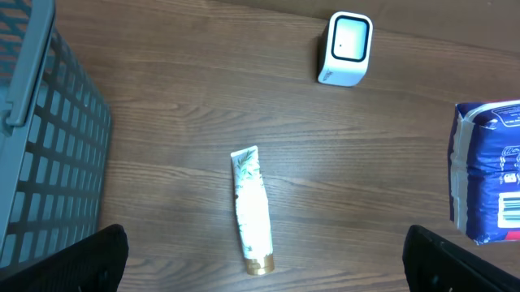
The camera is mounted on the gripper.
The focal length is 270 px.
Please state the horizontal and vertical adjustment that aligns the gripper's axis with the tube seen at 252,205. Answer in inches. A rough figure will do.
left: 1, down: 8
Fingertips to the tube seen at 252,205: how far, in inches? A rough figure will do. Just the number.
14
